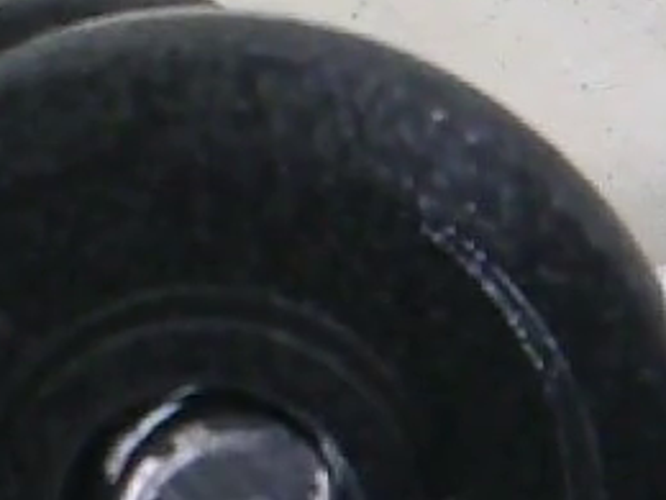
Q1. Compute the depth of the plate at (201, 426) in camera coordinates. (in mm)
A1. 91 millimetres

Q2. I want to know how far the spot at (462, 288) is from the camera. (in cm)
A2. 9.3 centimetres

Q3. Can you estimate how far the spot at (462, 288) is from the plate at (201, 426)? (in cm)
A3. 2.1 centimetres

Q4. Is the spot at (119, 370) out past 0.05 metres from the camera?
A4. yes

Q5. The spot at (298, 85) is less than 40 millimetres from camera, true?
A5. no

